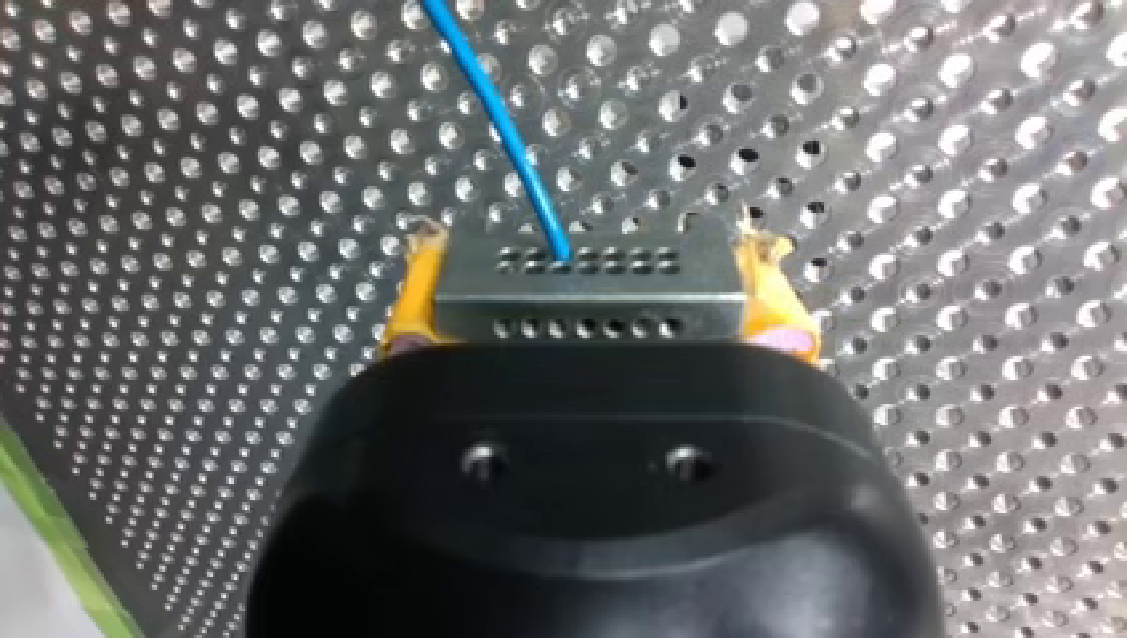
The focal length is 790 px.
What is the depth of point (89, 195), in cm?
35.3
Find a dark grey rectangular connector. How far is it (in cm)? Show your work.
Location: (647, 285)
Endpoints: (439, 280), (740, 280)
Span in pixels = 740 − 439 = 301 px
True span ≈ 4.6 cm
Depth = focal length × true span ÷ span in pixels = 790 × 4.6 ÷ 301 = 12.1 cm
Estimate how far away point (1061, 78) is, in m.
0.216
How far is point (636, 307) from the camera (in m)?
0.118
